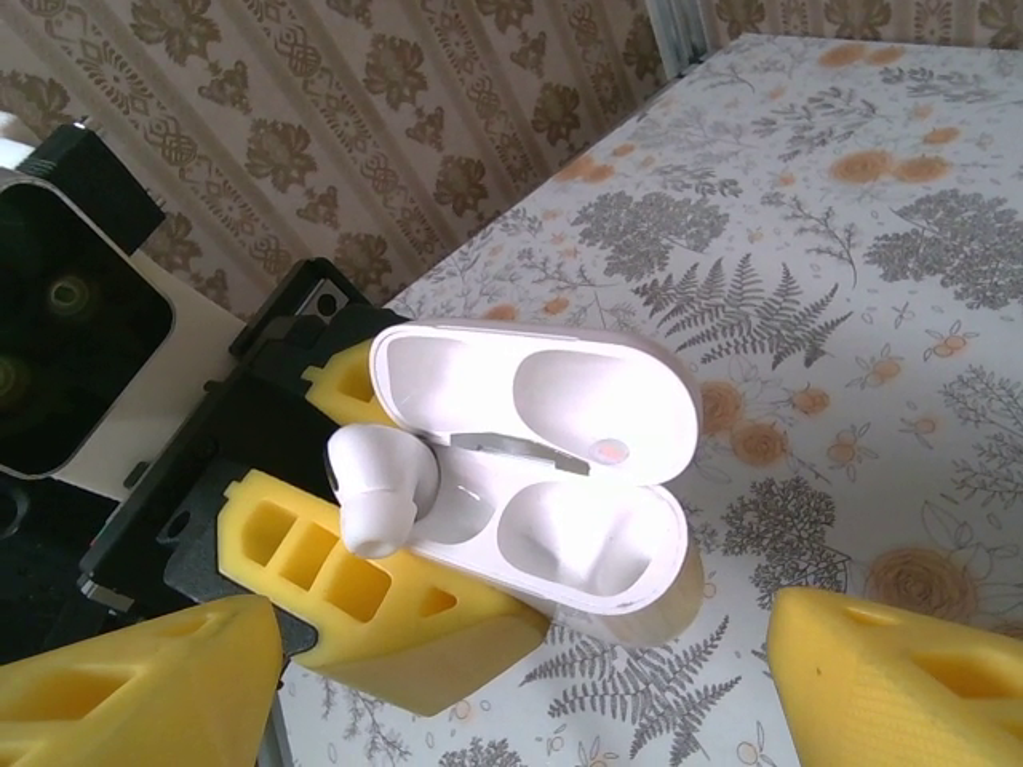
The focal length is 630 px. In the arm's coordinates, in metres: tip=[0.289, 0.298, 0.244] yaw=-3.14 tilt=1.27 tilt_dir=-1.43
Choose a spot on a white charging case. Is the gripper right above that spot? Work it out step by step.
White charging case: at (544, 462)
Where the gripper would land: (524, 620)
Offset right in the image ≈ 0.008 m
Offset up in the image ≈ 0.021 m
Image right, in the arm's axes = (cos(yaw), sin(yaw)) = (cos(-3.14), sin(-3.14)) = (-1.000, -0.002)
Image up, in the arm's axes = (-sin(yaw), cos(yaw)) = (0.002, -1.000)
Move = offset right * image right + offset up * image up = 0.008 * (-1.000, -0.002) + 0.021 * (0.002, -1.000) = (-0.008, -0.021) m
New position = tip + move = (0.289, 0.298) + (-0.008, -0.021) = (0.281, 0.277) m
Length of the move = sqrt((-0.008)^2 + (-0.021)^2) = 0.022 m
Lined up (within 0.02 m)? 0.022 >= 0.02, so no
